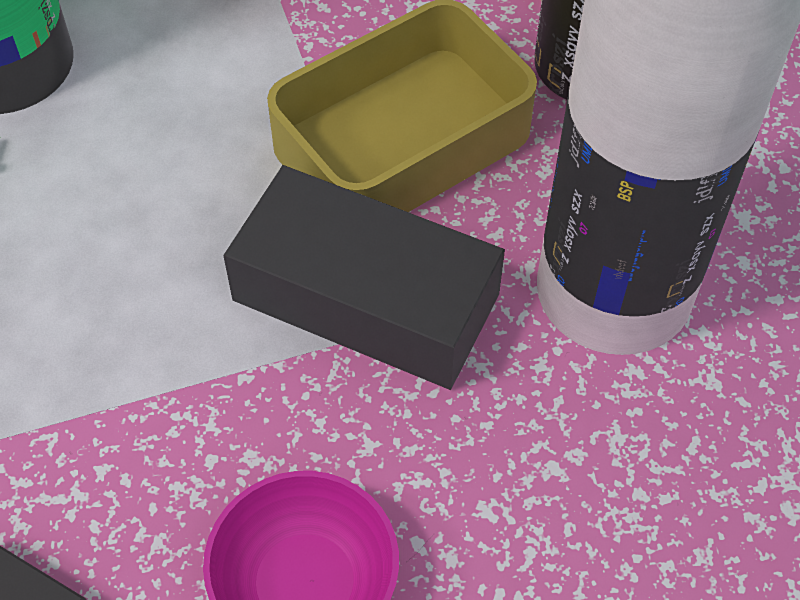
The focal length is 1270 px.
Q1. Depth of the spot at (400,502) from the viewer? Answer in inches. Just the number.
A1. 25

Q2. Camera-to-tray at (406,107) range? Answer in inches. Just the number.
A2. 31

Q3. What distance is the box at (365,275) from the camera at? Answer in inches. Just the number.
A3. 26

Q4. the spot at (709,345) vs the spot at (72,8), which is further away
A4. spot at (72,8)

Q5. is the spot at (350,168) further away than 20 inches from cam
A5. yes

